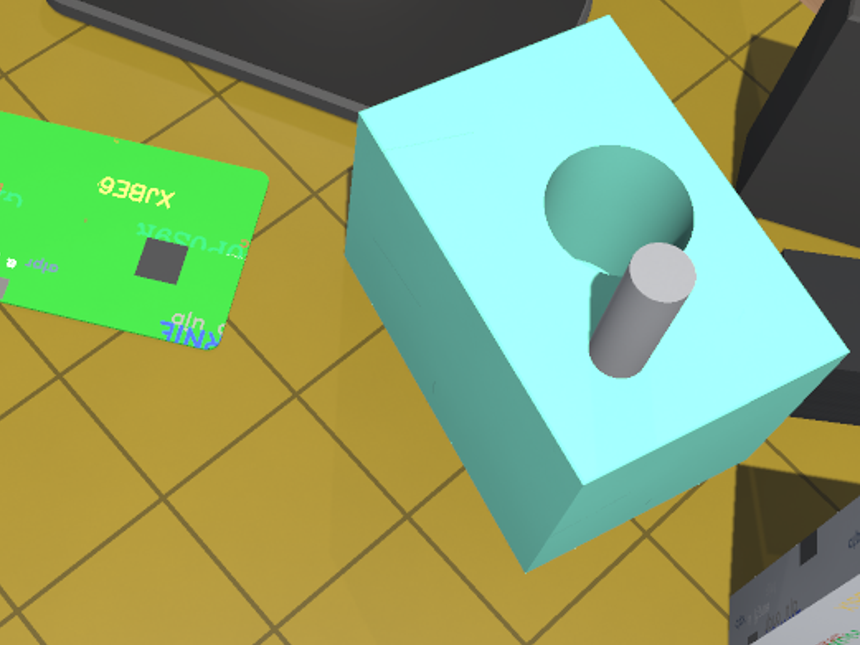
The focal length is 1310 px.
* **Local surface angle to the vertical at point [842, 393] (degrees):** 0
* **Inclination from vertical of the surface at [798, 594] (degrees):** 0
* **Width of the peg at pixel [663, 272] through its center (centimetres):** 1.2
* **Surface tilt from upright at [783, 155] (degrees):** 0
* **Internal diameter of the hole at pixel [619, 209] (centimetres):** 3.2
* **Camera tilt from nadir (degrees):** 26
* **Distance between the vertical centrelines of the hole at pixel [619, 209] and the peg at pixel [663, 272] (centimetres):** 3.3
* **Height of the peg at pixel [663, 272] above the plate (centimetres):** 3.4
